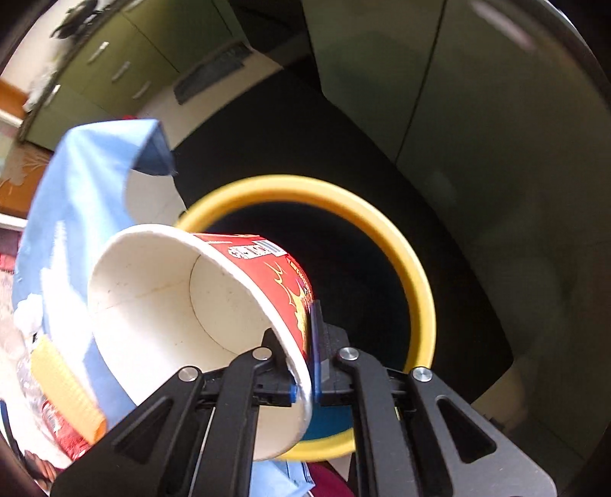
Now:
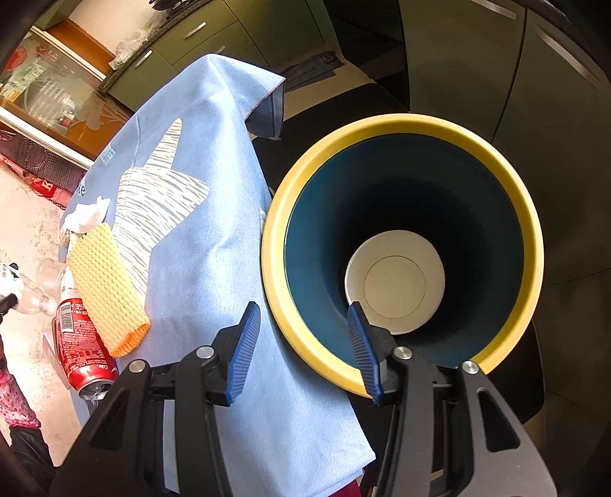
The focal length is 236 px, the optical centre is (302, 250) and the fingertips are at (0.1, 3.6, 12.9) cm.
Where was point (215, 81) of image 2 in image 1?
[76, 172]
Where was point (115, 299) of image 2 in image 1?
[76, 405]
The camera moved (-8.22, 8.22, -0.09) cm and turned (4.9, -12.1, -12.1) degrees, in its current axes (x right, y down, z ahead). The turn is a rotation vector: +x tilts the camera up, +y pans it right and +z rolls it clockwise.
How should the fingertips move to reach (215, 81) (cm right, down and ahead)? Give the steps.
Same point in image 1: (76, 172)
Lens distortion: noticeable, but triangulation still works here
Without the rotation = (76, 172) rotated by (-4.9, 12.1, 12.1) degrees = (175, 170)
Parallax in y = 170 - 81 = 89 px
Pixels from centre = 170 - 250 = -80 px
Depth = (focal length * move down - pixels from centre * move ahead) / parallax = (236 * 8.22 - (-80) * (-0.09)) / 89 = (1939.92 - 7.2) / 89 = 1932.72 / 89 = 21.7 cm
Right of the camera ≈ -10.7 cm
Down from the camera ≈ -20.6 cm
From the fingertips = (right, down, depth) - fingertips = (-10.7, -20.6, 21.7) - (0.1, 3.6, 12.9) = (-10.8, -24.2, 8.8) cm
Between the fingers? no
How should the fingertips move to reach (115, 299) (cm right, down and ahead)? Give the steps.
Same point in image 1: (76, 405)
Lens distortion: too large to triangulate
Depth ≈ 15.0 cm
Right of the camera ≈ -15.9 cm
Down from the camera ≈ 4.1 cm
From the fingertips = (right, down, depth) - fingertips = (-15.9, 4.1, 15.0) - (0.1, 3.6, 12.9) = (-16.0, 0.5, 2.1) cm
Between the fingers? no
